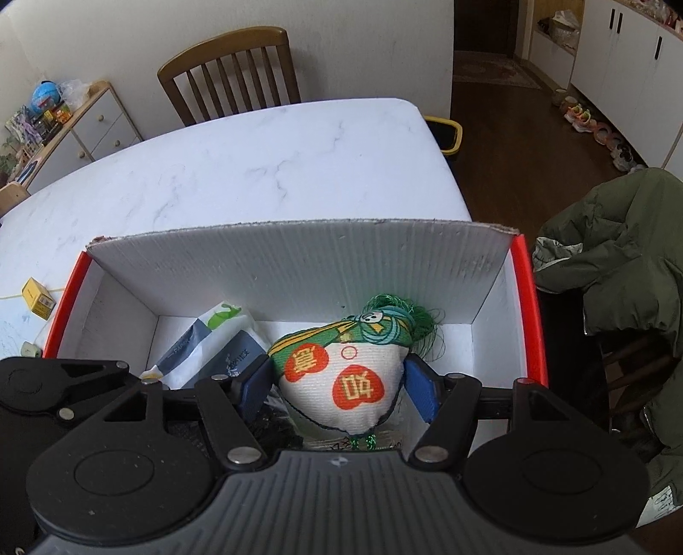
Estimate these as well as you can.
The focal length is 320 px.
the point at (197, 126) observed depth: 43.5 cm
depth reading for the point at (340, 286): 19.2 cm
which nearer the point at (551, 187) vs the point at (566, 69): the point at (551, 187)
nearer item, the point at (337, 394) vs the point at (481, 106): the point at (337, 394)
estimated depth of the point at (114, 368): 13.3 cm
distance between the point at (197, 126) and the point at (340, 286): 42.3 cm
